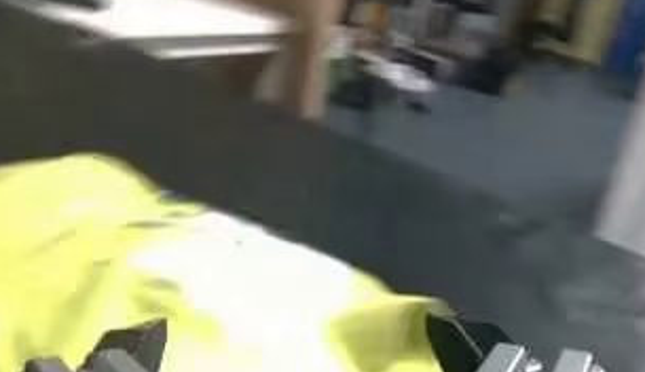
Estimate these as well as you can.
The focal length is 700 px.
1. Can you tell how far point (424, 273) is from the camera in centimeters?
It's roughly 51 cm from the lens.
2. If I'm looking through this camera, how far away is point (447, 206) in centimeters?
Estimated at 63 cm.
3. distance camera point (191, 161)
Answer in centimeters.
68 cm or so.
